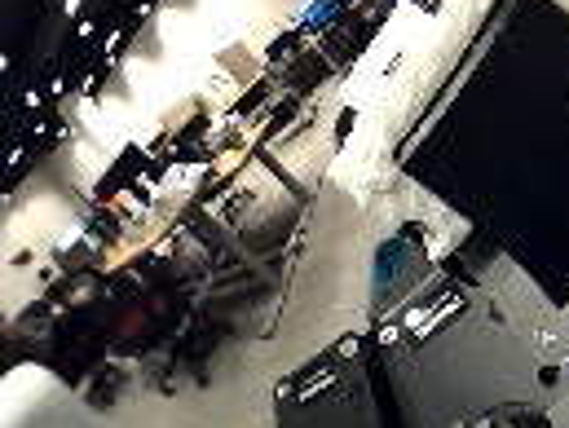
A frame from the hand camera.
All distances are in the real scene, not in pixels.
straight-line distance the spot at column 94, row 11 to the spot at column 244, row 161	4.82 m.
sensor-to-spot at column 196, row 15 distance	5.32 m.
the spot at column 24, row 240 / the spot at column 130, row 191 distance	7.06 m.
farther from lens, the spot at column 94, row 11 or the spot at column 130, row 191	The spot at column 94, row 11.
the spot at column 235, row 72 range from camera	5.15 m.
